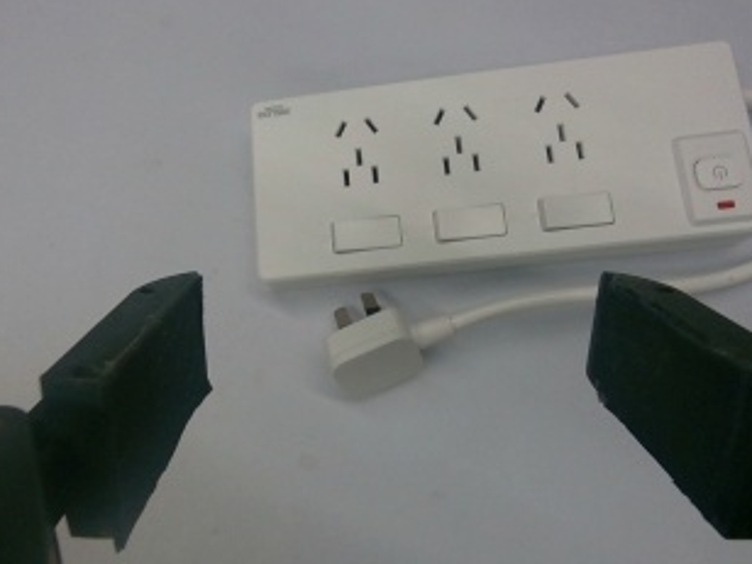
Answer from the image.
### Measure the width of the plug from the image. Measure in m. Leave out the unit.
0.035

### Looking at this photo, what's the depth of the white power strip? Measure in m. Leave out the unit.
0.223

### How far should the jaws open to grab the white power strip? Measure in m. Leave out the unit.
0.086

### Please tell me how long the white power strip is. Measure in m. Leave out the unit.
0.205

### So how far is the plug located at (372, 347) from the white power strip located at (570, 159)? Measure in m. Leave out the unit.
0.115

